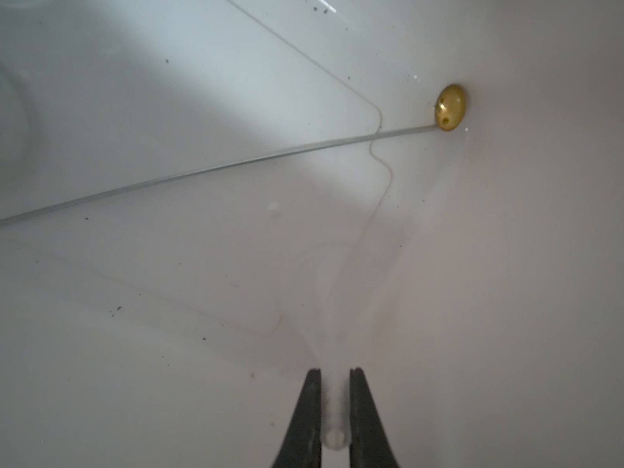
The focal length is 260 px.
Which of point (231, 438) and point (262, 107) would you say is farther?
point (231, 438)

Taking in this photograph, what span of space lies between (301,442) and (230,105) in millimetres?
127

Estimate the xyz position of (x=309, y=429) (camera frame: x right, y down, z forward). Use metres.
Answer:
(0.000, 0.046, 0.066)

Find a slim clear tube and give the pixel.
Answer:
[334, 405]

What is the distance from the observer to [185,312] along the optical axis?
15.6 cm

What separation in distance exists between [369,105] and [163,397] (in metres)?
0.20

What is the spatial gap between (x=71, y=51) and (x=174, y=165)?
5.4 cm

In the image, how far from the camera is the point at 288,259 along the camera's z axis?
151 millimetres

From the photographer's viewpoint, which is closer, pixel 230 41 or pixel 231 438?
pixel 230 41

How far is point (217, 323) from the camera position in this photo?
0.16 m

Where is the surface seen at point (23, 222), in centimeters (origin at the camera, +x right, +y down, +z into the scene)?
(-13.4, -0.5, 13.4)

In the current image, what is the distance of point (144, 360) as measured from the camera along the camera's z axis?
0.536 feet

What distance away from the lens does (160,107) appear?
125mm

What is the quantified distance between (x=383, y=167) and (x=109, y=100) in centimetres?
13.1

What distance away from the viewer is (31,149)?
125 mm

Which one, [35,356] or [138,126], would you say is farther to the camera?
[35,356]

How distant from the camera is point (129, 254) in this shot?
14.3cm

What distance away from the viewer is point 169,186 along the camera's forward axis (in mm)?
135
